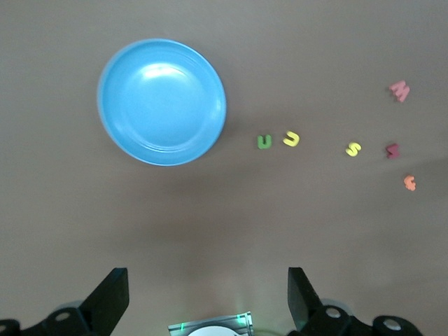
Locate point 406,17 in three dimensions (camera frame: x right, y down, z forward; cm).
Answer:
(29.2, -25.0, 43.6)

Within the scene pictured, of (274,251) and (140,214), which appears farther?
(274,251)

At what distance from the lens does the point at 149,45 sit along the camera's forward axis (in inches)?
15.90

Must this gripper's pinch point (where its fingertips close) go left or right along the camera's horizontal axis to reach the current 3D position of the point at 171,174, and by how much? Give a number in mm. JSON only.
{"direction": "left", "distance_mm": 88}

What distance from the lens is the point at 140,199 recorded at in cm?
50.3

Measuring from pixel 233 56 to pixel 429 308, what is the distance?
0.753 metres

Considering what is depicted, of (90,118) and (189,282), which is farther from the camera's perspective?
(189,282)

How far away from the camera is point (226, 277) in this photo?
0.579 metres

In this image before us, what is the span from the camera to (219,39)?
0.425 m

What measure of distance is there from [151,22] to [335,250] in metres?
0.554

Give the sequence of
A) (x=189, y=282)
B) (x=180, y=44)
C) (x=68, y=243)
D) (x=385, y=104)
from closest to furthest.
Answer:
(x=180, y=44)
(x=385, y=104)
(x=68, y=243)
(x=189, y=282)

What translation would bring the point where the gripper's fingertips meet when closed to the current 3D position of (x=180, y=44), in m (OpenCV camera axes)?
(-0.056, -0.248, 0.233)

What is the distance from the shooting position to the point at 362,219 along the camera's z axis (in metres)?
0.560

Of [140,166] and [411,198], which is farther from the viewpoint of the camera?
[411,198]

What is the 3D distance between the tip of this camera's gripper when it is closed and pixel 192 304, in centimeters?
49.6

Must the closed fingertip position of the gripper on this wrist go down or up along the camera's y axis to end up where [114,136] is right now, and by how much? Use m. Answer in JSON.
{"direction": "up", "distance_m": 0.118}

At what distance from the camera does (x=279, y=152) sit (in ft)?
1.626

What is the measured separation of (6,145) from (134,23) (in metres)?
0.296

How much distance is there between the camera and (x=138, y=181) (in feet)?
1.614

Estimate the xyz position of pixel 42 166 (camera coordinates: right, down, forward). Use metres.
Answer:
(-0.320, -0.008, 0.468)

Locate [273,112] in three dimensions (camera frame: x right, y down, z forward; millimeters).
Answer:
(82, -102, 470)

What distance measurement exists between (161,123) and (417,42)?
44.9 cm

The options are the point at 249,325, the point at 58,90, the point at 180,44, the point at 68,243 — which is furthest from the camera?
the point at 249,325

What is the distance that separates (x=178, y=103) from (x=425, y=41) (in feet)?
1.398

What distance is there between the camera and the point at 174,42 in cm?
39.6

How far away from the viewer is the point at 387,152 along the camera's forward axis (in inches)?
20.22

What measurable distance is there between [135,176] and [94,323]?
1.291 ft
